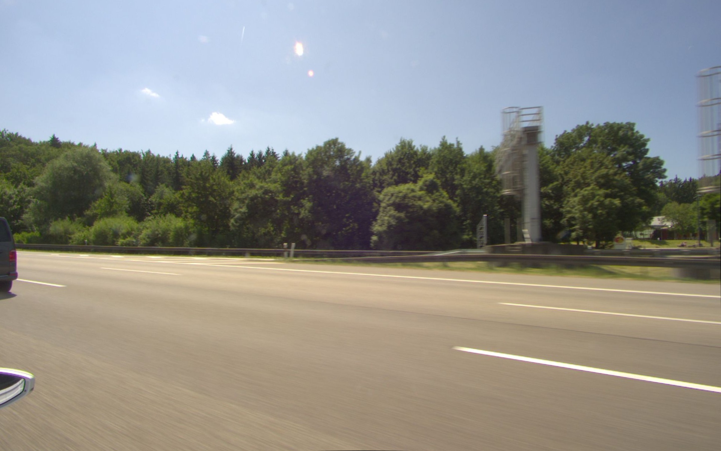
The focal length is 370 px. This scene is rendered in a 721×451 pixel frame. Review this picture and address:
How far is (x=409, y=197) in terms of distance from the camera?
33.8 metres

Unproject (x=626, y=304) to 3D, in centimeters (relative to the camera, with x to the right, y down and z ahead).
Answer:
(586, 153, 812)

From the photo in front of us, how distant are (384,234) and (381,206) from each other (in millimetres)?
4413

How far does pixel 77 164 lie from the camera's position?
2266 inches

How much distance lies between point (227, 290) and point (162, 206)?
7507 centimetres

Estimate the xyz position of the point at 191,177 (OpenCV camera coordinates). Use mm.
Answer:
(-19379, -6081, 42226)

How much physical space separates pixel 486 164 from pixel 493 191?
4.93m

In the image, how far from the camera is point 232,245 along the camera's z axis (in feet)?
131

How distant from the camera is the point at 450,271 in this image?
52.7 feet

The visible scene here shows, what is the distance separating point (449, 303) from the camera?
833 centimetres

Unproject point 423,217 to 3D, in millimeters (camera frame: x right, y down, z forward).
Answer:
(5514, -1237, 32797)

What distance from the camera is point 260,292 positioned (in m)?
9.67

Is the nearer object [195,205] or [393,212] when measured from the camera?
[393,212]

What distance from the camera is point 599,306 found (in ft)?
26.2

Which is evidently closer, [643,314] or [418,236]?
[643,314]

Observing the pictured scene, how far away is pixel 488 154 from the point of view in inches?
1850

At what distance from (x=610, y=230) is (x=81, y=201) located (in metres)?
78.1

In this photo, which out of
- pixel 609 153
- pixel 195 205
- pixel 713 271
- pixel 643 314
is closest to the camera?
pixel 643 314

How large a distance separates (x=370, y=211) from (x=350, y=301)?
28.0 meters

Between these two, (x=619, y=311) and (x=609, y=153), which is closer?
(x=619, y=311)

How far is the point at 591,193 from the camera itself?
4275 cm

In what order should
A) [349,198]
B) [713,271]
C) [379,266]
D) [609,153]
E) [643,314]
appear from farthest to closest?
[609,153] > [349,198] > [379,266] > [713,271] > [643,314]

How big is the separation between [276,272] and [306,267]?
289 cm
